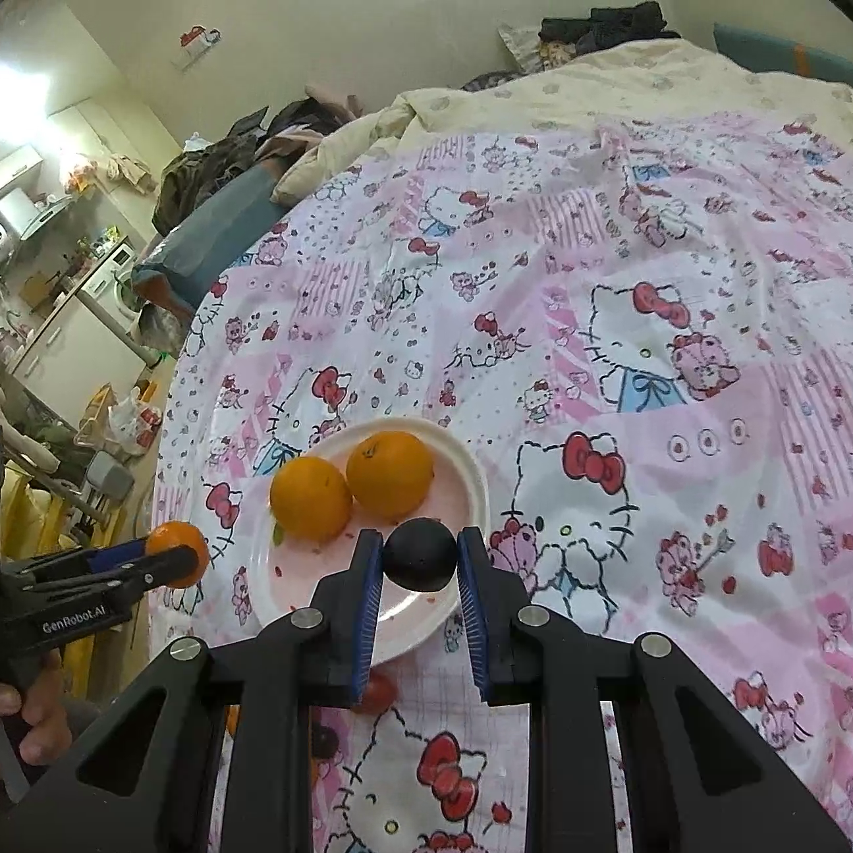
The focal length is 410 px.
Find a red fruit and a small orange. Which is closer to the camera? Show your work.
Red fruit: pixel (379, 697), depth ≈ 20.8 cm
Small orange: pixel (390, 467), depth ≈ 27.0 cm
Depths: 20.8 < 27.0
Closer to the camera: red fruit
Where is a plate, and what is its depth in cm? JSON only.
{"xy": [284, 572], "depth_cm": 29.9}
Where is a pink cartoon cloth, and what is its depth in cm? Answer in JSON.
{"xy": [690, 343], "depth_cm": 24.8}
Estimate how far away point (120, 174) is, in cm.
182.3
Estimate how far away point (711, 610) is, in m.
0.167
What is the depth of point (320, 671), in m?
0.065
